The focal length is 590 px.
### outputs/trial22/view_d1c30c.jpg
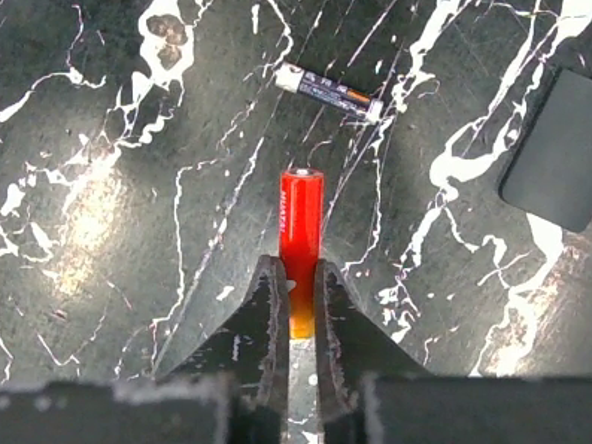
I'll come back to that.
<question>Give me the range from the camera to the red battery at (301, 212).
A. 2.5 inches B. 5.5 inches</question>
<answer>B</answer>
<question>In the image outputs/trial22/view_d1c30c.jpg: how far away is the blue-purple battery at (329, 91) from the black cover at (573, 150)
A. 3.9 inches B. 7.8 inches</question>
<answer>A</answer>
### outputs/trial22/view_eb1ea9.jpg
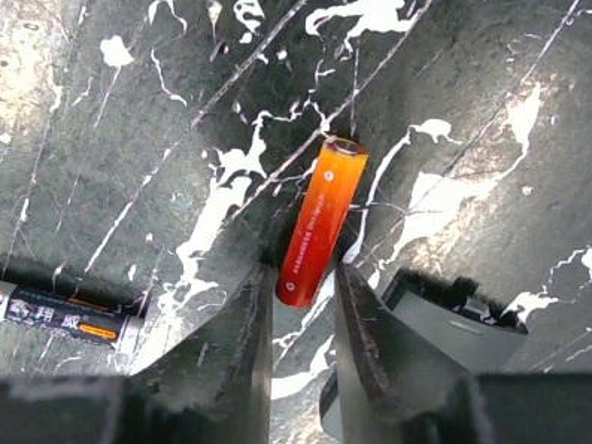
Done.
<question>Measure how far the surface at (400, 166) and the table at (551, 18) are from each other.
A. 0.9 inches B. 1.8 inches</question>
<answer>B</answer>
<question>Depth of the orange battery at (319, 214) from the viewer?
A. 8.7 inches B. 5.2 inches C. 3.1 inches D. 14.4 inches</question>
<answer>B</answer>
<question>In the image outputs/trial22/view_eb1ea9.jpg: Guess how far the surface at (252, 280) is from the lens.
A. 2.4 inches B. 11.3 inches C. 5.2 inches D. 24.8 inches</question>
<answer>C</answer>
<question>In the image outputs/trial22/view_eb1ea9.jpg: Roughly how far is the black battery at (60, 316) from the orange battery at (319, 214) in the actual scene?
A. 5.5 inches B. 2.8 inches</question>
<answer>B</answer>
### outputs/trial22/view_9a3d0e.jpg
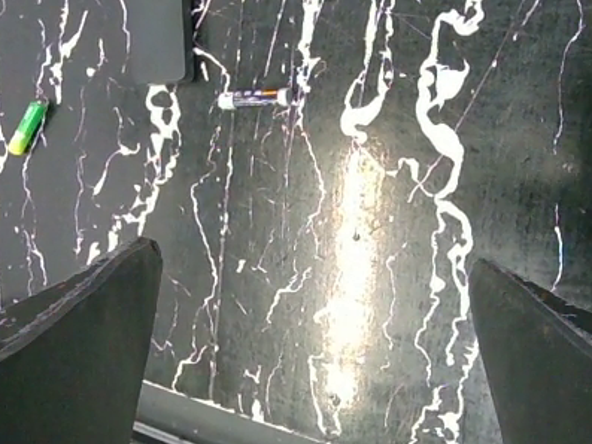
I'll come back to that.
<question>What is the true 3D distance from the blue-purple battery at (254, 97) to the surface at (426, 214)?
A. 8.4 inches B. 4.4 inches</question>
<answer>B</answer>
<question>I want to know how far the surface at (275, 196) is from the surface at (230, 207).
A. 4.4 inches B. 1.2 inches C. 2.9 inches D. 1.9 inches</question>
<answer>B</answer>
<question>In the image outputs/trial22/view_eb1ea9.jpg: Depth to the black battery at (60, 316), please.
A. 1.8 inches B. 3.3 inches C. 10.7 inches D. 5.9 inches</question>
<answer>D</answer>
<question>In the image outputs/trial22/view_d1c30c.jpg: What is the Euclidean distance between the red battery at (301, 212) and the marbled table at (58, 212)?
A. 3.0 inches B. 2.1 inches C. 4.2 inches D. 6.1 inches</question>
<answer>D</answer>
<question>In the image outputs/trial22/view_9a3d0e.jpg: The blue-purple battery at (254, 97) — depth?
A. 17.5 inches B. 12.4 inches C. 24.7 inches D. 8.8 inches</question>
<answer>B</answer>
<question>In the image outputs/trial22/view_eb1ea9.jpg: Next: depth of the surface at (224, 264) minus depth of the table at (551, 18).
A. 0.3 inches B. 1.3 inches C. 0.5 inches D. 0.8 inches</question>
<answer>B</answer>
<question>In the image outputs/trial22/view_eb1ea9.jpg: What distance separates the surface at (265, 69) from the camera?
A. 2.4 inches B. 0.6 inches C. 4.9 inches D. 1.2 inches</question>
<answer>C</answer>
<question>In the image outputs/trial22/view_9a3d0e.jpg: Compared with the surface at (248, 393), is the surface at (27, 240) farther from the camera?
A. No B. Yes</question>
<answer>B</answer>
